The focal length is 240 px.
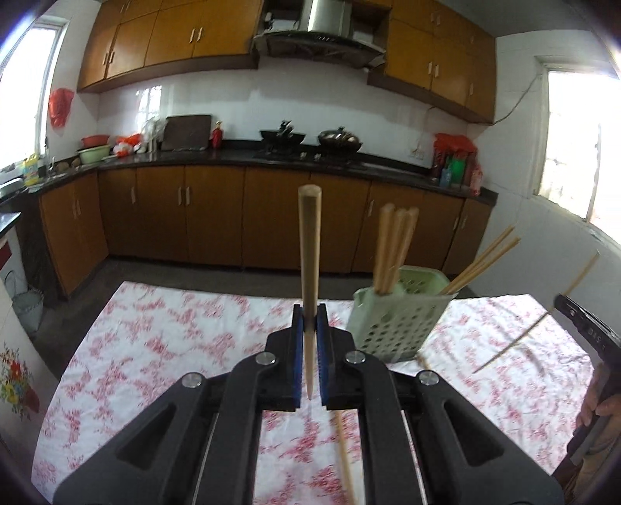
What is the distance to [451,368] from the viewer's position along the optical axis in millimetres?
317

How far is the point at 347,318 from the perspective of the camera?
0.413 m

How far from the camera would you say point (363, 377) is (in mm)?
67

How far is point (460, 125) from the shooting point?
169.3 centimetres

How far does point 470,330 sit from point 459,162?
1.797 metres

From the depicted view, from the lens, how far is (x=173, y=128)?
145.9 cm

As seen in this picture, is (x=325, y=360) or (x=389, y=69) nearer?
(x=325, y=360)

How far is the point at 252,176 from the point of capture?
1.270 meters

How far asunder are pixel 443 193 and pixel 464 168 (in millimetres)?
573

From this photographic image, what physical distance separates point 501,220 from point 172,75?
2893 mm

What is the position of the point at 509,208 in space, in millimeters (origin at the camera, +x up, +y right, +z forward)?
(345, 1545, 1329)

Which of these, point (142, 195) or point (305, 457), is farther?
point (142, 195)

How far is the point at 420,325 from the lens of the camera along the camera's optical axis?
292mm

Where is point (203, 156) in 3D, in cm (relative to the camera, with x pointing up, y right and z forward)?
(59.3, -64.5, 127.6)

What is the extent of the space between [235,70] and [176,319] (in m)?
1.865

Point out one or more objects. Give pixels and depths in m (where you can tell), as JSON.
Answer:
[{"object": "wooden chopstick", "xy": [310, 249]}, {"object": "pale green perforated holder", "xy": [396, 319], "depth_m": 0.276}, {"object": "floral tablecloth", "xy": [175, 338], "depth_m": 0.305}, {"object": "loose chopstick", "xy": [346, 458]}]

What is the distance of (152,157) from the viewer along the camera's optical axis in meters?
1.269

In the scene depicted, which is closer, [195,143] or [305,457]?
[305,457]
